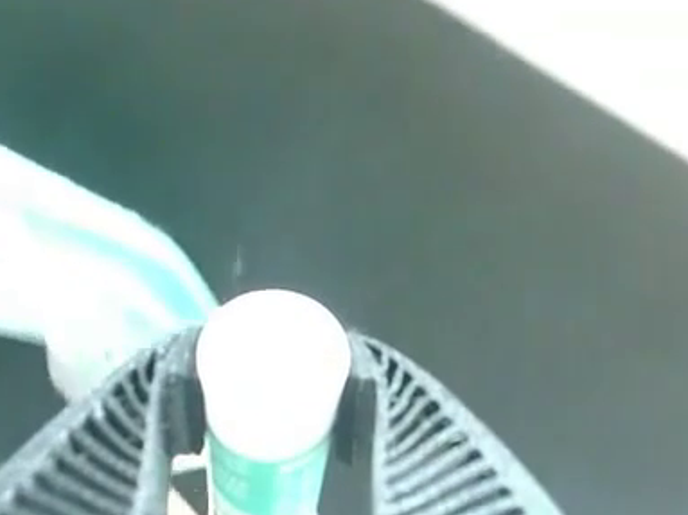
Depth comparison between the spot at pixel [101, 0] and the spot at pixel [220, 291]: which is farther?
The spot at pixel [101, 0]
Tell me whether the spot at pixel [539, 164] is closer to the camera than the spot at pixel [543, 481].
No
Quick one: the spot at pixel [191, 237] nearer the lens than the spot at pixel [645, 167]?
Yes
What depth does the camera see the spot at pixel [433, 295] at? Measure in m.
0.398 m
